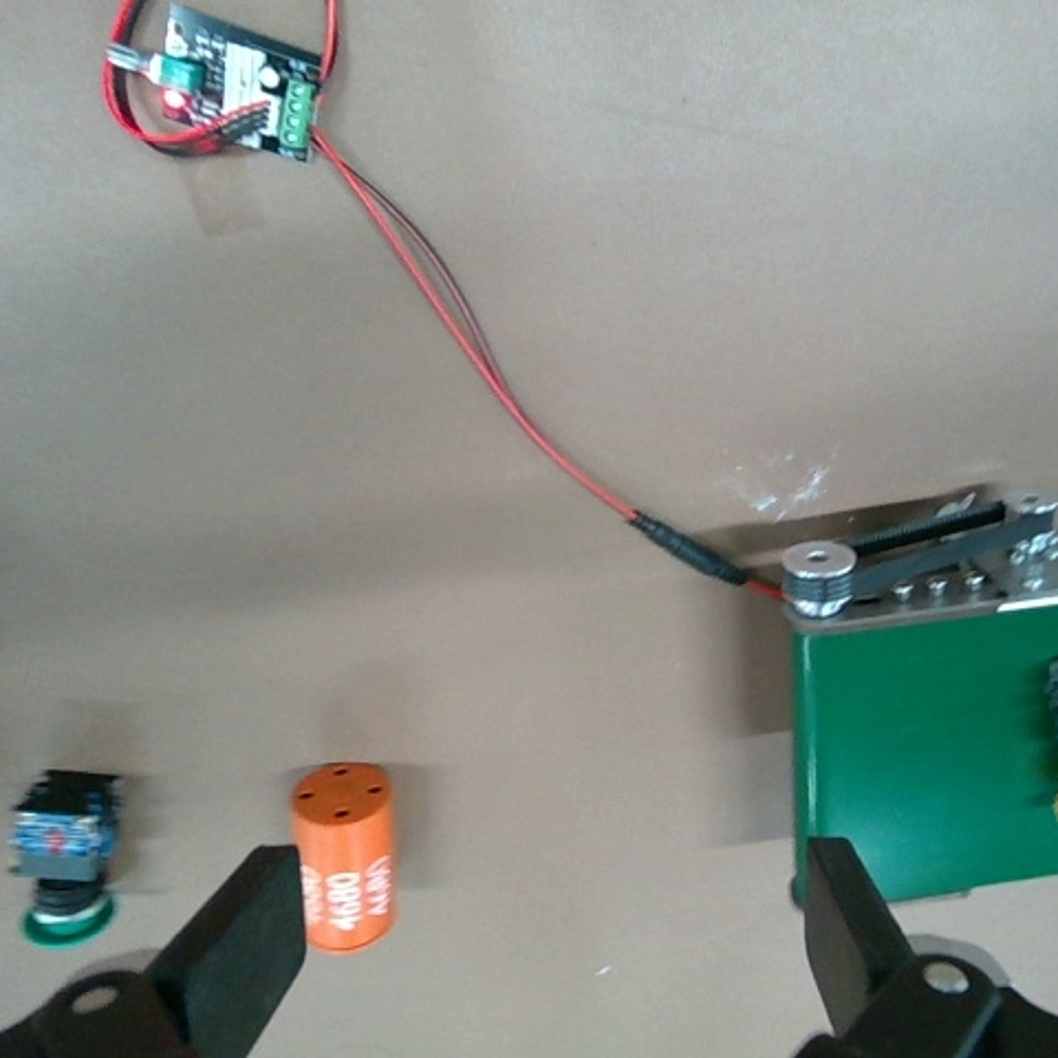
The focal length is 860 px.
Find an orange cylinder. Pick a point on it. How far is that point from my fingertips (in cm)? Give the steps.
Where the fingertips would meet: at (559, 861), depth ≈ 16.4 cm
Orange cylinder: at (344, 825), depth ≈ 37.8 cm
Ahead = object depth - fingertip depth = 37.8 - 16.4 = 21.4 cm
Right of the fingertips ≈ -10.9 cm
Down from the fingertips ≈ 6.5 cm
Straight-line distance = sqrt(ahead^2 + right^2 + down^2) = sqrt(21.4^2 + (-10.9)^2 + 6.5^2) = 24.9 cm
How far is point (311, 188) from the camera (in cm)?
31.0
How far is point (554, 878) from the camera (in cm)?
45.8
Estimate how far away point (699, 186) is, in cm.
32.3
